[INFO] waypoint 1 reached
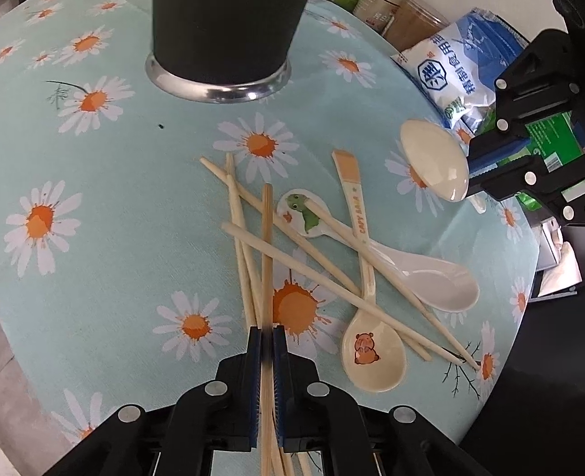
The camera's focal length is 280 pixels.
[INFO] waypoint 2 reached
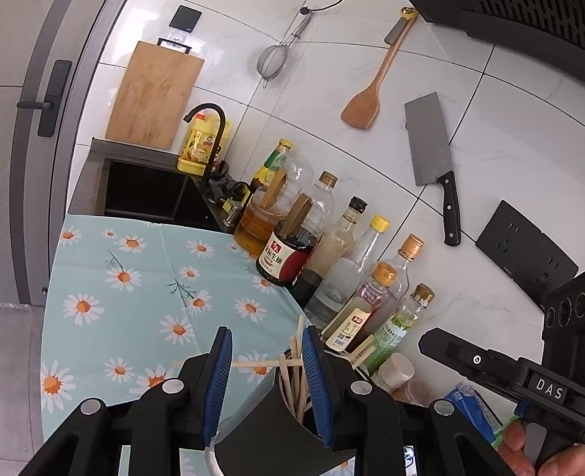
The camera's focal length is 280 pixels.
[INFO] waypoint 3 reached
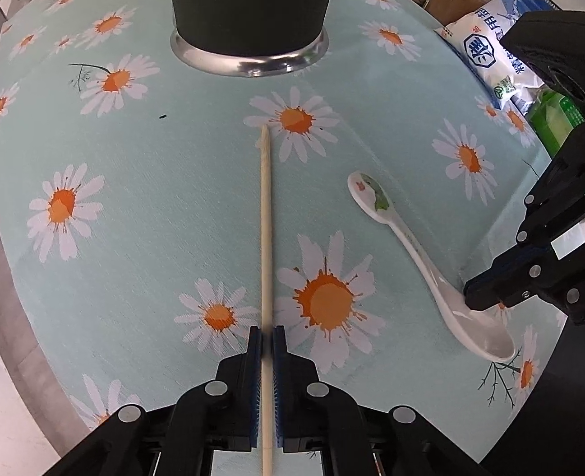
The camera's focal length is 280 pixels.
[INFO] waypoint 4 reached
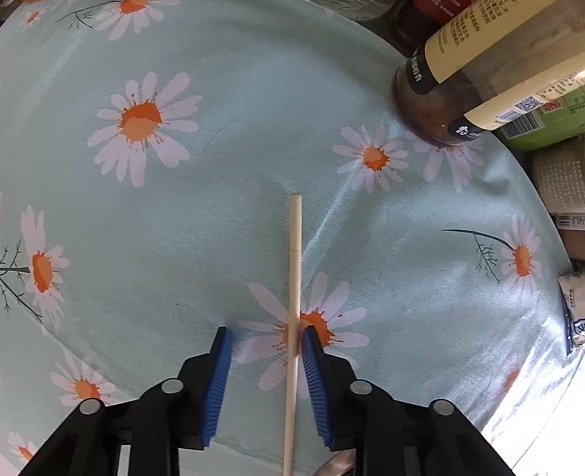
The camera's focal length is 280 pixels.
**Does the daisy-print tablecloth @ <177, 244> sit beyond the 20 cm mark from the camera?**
no

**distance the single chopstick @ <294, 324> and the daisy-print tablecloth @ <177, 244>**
approx 6.3 cm

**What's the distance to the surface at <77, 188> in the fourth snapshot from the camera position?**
Around 10.6 cm.

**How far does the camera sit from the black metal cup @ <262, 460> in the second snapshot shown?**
Estimated at 17.1 cm.

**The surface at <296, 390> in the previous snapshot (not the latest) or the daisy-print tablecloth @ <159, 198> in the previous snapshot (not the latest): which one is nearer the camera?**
That would be the surface at <296, 390> in the previous snapshot (not the latest).

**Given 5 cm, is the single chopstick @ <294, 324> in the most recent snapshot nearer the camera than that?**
no

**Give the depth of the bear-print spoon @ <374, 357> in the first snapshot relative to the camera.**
Depth: 14.8 cm.

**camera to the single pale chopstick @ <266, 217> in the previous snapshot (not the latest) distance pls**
Depth: 13.8 cm.

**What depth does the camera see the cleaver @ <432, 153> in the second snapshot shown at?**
Around 44.5 cm.

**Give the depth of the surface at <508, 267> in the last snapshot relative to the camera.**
Depth: 13.7 cm.

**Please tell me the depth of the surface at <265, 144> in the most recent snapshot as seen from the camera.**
Depth: 11.7 cm.

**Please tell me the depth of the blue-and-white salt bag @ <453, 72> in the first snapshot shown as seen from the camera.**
Around 24.2 cm.

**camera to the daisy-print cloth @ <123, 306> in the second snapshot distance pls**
About 34.4 cm.

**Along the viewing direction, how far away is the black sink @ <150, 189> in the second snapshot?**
89.5 cm from the camera.

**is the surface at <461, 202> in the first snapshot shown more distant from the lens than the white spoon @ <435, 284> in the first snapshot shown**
yes

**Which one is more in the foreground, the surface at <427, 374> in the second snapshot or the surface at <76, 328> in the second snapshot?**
The surface at <76, 328> in the second snapshot is the nearer one.

